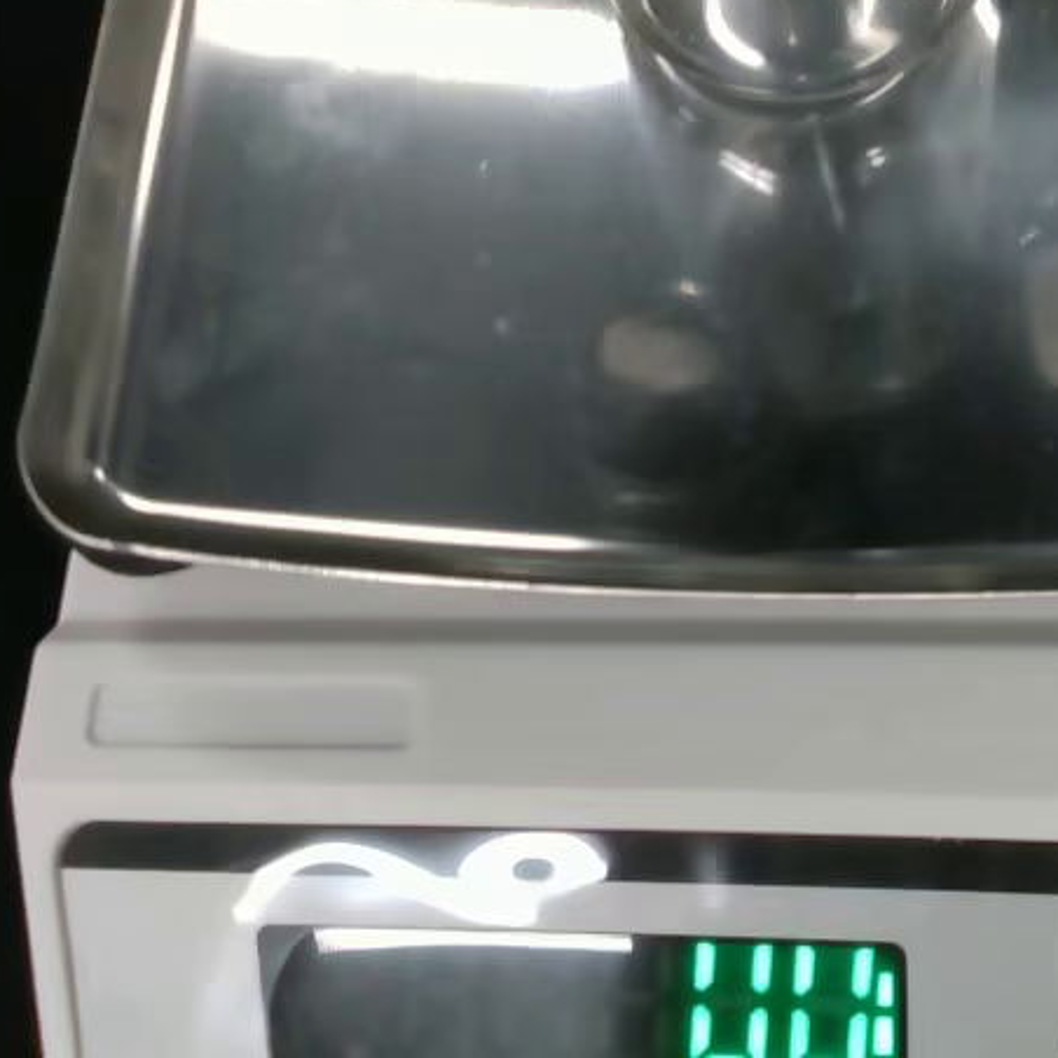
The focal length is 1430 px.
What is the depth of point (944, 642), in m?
0.17
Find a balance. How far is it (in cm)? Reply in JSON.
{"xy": [785, 298], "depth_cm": 16.4}
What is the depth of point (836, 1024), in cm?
16.7
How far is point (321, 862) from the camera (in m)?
0.17
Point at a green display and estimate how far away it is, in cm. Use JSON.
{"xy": [764, 998], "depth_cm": 16.7}
